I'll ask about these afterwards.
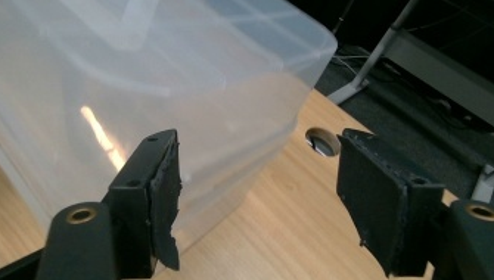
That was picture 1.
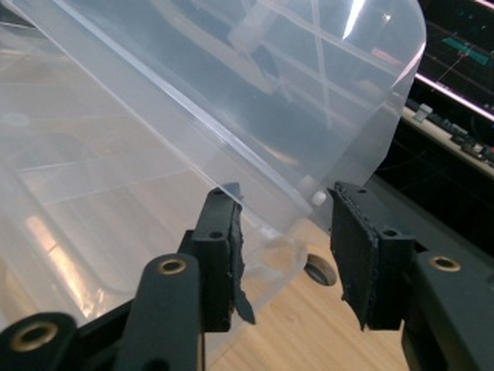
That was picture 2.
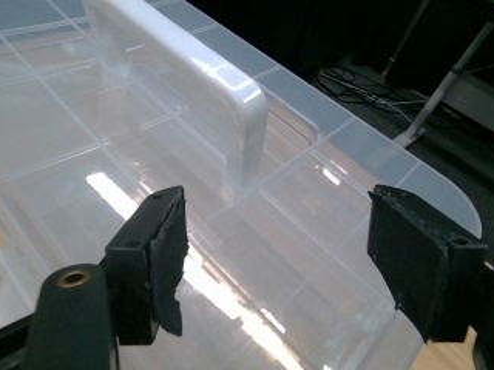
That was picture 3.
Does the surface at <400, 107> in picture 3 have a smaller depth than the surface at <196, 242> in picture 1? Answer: Nope.
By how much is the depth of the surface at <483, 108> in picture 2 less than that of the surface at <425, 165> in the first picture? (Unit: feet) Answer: 0.7 feet.
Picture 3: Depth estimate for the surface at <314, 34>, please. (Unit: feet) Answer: 5.1 feet.
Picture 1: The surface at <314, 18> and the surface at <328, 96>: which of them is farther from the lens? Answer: The surface at <314, 18>.
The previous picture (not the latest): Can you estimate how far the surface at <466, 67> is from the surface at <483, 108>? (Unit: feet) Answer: 0.6 feet.
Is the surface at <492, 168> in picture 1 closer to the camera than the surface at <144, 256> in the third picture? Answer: Nope.
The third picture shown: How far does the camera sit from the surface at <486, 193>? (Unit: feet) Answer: 4.9 feet.
